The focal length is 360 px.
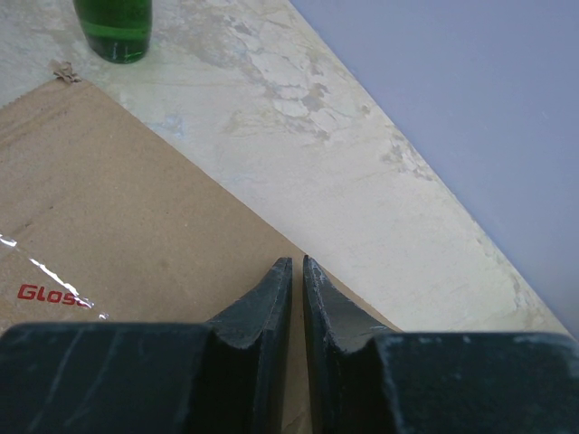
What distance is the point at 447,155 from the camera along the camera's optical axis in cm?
44.5

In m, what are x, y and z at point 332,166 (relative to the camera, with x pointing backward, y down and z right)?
(-0.413, -0.065, 0.041)

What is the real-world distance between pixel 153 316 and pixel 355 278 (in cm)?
27.0

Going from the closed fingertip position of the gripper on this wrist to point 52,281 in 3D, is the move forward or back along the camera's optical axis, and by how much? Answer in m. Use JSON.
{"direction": "back", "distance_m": 0.026}

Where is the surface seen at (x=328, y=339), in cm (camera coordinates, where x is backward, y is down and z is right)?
(-7.0, 2.3, 0.6)

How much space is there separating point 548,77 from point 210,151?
333mm

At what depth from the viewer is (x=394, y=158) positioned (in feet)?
1.473

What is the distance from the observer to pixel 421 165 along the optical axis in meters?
0.460

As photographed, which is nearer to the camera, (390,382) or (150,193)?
(390,382)

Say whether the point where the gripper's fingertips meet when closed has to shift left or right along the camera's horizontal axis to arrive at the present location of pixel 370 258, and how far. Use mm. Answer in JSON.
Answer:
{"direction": "right", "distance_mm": 82}

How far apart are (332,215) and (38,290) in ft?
0.986

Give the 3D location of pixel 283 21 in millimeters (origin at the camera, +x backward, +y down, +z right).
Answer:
(-467, -266, -17)

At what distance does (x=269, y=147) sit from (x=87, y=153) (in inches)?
10.29

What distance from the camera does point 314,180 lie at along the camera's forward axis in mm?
399

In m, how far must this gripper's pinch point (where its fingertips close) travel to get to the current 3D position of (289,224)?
0.221

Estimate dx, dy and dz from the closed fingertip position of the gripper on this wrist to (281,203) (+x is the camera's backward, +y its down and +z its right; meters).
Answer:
(-0.226, -0.038, -0.014)

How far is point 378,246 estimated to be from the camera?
397mm

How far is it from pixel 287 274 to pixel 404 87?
388 millimetres

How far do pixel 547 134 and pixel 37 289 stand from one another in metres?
0.428

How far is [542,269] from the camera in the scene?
0.435 m

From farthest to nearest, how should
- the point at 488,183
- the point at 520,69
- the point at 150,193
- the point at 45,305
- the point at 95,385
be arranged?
the point at 488,183 → the point at 520,69 → the point at 150,193 → the point at 45,305 → the point at 95,385

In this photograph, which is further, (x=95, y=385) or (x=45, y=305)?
(x=45, y=305)

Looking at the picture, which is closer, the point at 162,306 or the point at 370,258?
the point at 162,306

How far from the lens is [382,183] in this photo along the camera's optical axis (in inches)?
16.88

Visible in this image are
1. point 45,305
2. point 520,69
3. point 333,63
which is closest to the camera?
point 45,305

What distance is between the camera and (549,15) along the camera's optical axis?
1.000ft

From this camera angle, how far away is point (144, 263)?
137mm
